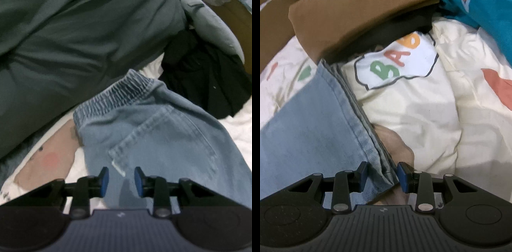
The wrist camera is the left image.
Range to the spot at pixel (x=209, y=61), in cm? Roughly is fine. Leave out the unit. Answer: 25
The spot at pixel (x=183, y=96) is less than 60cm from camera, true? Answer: yes
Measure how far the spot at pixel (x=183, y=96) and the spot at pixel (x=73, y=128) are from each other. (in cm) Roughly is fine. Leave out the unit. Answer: 22
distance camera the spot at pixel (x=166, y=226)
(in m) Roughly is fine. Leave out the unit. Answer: 0.05
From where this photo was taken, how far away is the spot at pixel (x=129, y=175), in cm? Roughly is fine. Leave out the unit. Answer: 20
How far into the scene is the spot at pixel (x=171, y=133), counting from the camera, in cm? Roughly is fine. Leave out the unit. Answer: 23
